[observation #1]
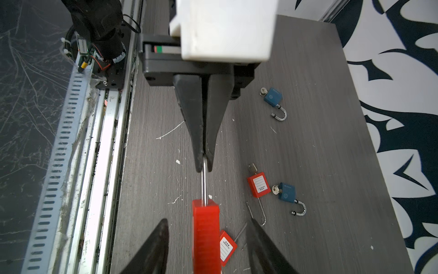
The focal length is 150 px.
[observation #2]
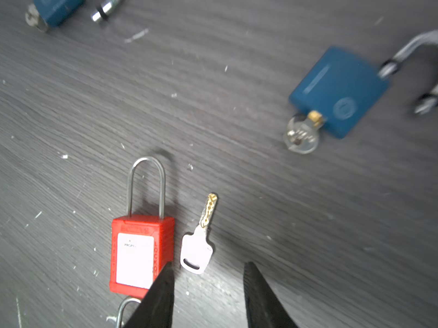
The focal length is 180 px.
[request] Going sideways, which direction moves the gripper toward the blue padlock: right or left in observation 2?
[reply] Right
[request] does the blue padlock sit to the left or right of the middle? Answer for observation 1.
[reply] Right
